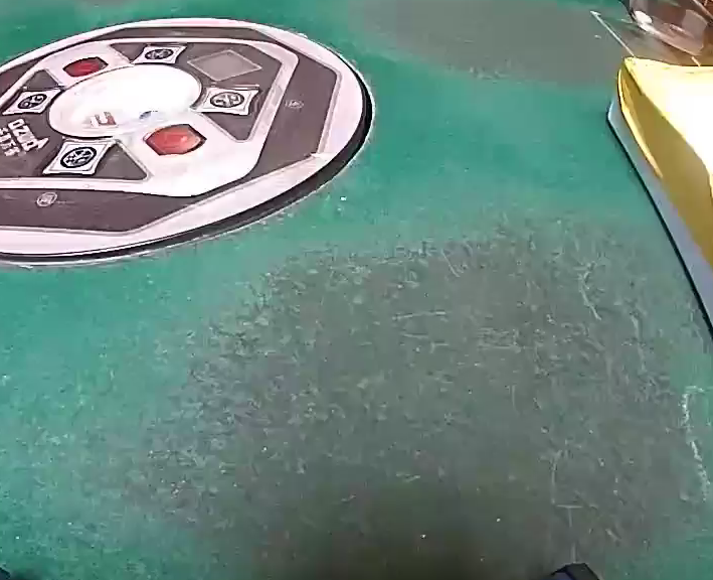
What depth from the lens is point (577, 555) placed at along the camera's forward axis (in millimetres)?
117

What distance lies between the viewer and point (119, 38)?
28.4 cm

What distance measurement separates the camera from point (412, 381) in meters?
0.145

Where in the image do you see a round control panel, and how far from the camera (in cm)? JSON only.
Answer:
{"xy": [139, 138], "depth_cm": 21.0}

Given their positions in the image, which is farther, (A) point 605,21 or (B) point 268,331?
(A) point 605,21

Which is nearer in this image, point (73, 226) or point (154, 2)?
point (73, 226)

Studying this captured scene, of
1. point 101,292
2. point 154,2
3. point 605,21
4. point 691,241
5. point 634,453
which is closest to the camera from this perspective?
point 634,453

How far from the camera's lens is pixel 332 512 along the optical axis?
0.119 metres

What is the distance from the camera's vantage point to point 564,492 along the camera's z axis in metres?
0.127

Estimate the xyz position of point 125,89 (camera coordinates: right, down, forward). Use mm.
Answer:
(-95, -88, 240)

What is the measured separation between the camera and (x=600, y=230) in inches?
7.81

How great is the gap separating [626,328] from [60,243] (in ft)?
0.547

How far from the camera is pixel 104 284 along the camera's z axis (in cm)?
15.9

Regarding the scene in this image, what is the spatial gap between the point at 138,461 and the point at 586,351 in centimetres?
11.6

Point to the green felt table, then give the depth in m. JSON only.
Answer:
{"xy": [242, 395], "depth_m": 0.137}

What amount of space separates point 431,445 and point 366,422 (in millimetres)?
16

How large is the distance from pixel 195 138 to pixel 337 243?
0.241 ft

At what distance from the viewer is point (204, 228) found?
177 mm

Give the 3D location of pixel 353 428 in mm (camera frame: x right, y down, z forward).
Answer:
(0, 30, 134)
